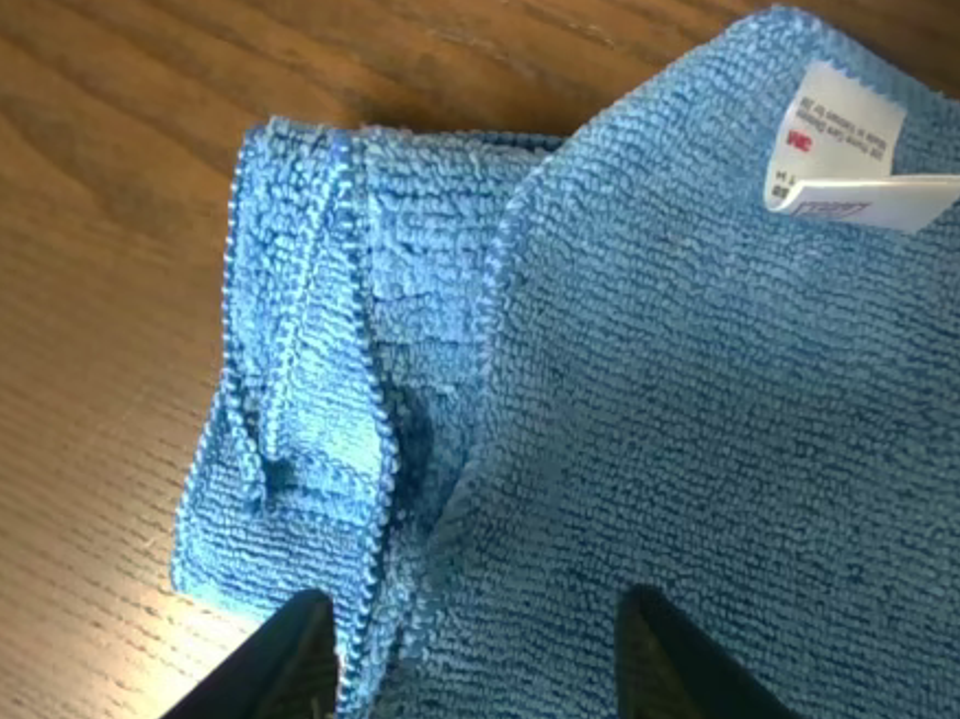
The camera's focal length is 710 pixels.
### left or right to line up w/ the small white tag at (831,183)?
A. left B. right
B.

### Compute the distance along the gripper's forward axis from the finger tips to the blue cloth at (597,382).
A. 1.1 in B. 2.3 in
A.

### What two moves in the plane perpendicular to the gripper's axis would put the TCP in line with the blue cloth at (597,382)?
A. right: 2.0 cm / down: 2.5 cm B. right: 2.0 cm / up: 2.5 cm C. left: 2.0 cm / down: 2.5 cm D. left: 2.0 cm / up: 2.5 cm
B.

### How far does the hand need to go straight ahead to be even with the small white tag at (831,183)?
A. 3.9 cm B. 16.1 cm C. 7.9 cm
A.

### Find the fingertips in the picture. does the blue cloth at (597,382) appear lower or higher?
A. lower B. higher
B.

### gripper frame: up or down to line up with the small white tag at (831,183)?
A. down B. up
B.

